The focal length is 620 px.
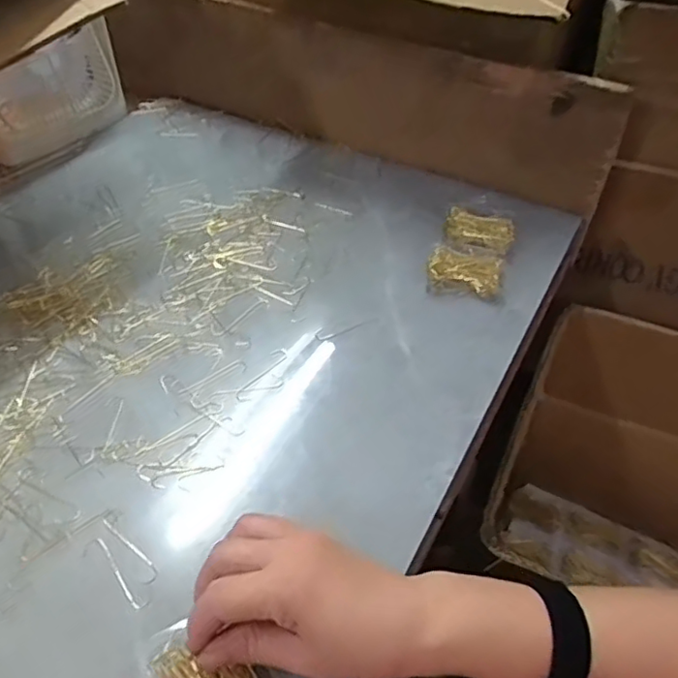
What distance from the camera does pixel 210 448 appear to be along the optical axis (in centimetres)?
47.1

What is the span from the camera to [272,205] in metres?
0.71

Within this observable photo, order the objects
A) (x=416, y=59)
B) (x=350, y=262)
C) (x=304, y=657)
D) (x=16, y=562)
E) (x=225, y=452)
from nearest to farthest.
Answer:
1. (x=304, y=657)
2. (x=16, y=562)
3. (x=225, y=452)
4. (x=350, y=262)
5. (x=416, y=59)

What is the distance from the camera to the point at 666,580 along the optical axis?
2.814 feet

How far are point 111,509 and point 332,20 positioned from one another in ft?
1.93

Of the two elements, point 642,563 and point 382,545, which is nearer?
point 382,545

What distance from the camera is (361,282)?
0.61 metres

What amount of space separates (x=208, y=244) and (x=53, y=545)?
34.5 centimetres

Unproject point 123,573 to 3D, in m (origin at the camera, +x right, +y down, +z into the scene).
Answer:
(-0.139, 0.151, 0.399)

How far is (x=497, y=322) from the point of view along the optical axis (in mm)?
584

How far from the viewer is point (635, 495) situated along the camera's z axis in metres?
0.86

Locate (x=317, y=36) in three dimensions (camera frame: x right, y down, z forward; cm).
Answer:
(-2.6, -36.8, 75.2)

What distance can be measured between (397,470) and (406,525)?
0.05 metres

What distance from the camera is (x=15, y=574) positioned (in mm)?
400

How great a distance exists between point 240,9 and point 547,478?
30.09 inches

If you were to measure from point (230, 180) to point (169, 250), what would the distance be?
0.512ft

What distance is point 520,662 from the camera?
330 millimetres

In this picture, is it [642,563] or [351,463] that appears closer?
[351,463]

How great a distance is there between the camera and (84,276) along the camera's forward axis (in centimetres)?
60.4

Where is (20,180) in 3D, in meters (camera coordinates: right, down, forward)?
(-0.391, -0.194, 0.761)

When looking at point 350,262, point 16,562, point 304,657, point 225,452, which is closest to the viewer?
point 304,657

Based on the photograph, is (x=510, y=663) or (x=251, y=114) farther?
(x=251, y=114)

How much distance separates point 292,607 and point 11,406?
307mm
